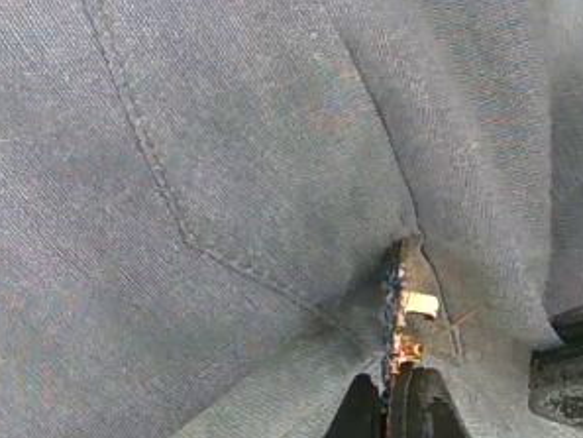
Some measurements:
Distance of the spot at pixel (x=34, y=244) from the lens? around 13.9cm
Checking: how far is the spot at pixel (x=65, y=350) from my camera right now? around 14.1cm
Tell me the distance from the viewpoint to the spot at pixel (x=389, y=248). around 15.3cm
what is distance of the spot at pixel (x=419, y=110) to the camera around 15.0cm
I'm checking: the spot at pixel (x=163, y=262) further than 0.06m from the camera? yes
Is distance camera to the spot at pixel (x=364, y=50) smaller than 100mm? no
